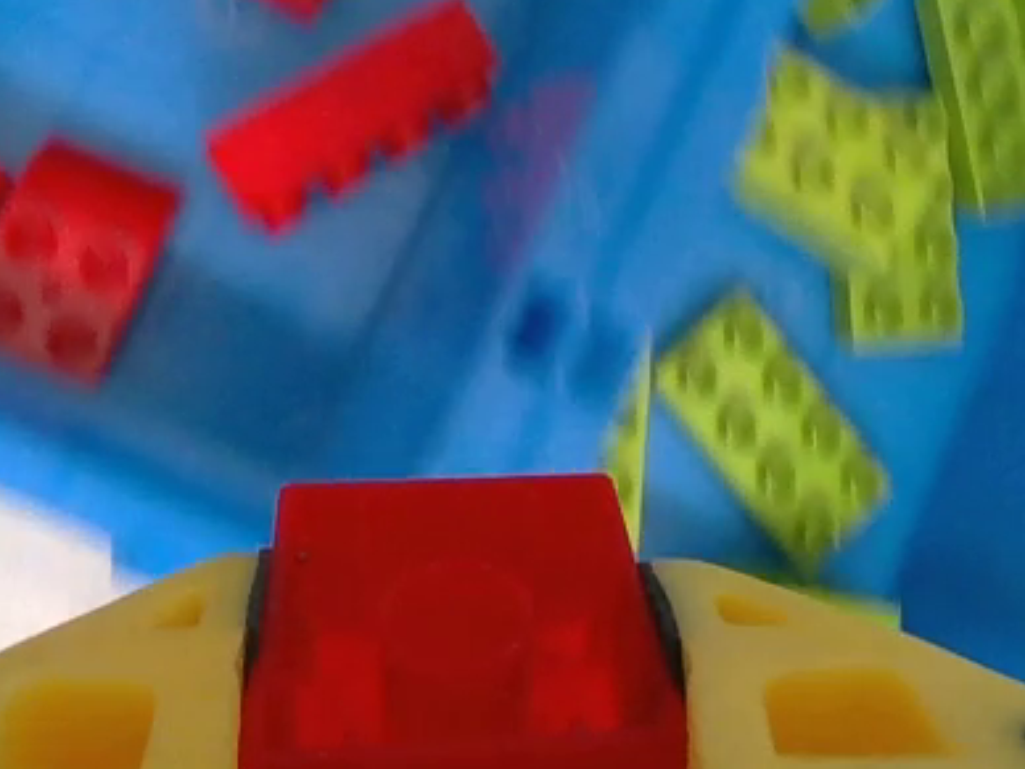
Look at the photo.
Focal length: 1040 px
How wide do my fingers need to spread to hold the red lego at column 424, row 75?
approx. 0.022 m
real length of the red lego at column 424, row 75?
approx. 0.062 m
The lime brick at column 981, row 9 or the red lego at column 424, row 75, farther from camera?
the lime brick
